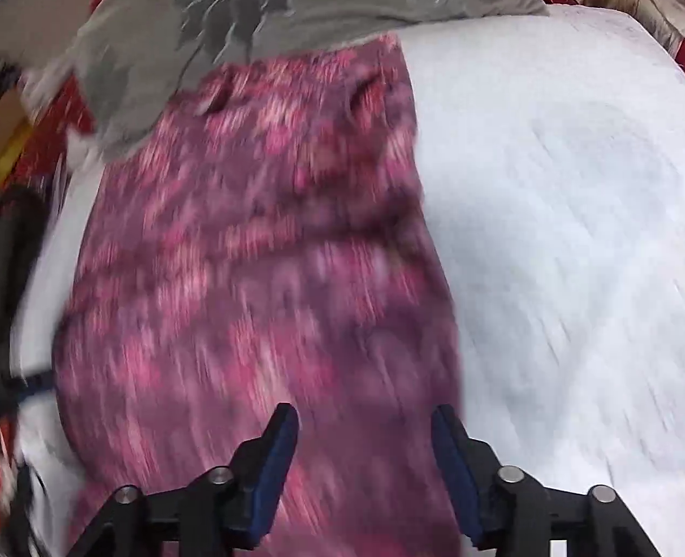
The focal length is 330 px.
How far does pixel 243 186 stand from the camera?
0.221 m

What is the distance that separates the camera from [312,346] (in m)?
0.157

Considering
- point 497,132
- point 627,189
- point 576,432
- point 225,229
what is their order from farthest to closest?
point 225,229 > point 497,132 > point 627,189 > point 576,432

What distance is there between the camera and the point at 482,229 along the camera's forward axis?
0.151 meters

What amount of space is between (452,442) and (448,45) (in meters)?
0.292

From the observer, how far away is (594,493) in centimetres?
5.1

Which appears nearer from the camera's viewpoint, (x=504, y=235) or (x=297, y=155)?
(x=504, y=235)

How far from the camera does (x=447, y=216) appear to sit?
0.530 ft

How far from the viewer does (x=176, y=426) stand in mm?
173

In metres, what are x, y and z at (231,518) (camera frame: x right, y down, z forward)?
(-0.026, 0.053, 0.058)

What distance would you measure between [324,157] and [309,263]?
73mm

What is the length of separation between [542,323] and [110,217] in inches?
15.80

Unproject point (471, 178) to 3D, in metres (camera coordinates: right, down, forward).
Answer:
(0.068, -0.056, 0.164)

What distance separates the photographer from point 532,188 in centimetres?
14.8

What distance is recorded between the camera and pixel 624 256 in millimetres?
117

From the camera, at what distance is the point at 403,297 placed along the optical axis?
0.152 m

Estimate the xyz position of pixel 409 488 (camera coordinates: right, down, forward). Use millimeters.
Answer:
(29, 91, 122)

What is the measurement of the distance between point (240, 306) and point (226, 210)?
0.075 metres

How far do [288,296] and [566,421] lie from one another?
147mm

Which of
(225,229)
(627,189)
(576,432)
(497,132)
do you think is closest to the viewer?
(576,432)

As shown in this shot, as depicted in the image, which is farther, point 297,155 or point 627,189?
point 297,155

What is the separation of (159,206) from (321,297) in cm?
19.3

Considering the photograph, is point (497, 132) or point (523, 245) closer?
point (523, 245)
